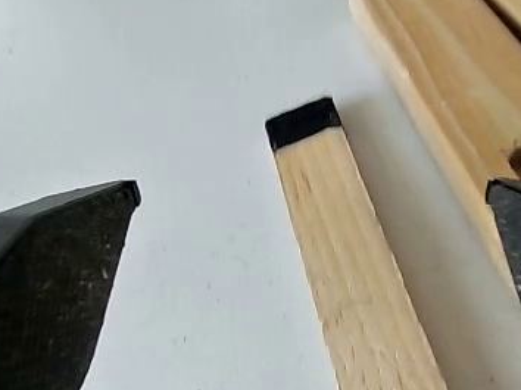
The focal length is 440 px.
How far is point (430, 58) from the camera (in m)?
0.15
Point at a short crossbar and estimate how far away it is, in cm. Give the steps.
Position in the image: (367, 325)
Edges: (318, 315), (404, 281)
Span in pixels = √((404 - 318)² + (315 - 281)²) = 92 px
Physical span ≈ 2.6 cm
Distance = focal length × physical span / span in pixels = 440 × 2.6 / 92 = 12.4 cm
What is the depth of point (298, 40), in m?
0.19
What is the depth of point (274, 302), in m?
0.13
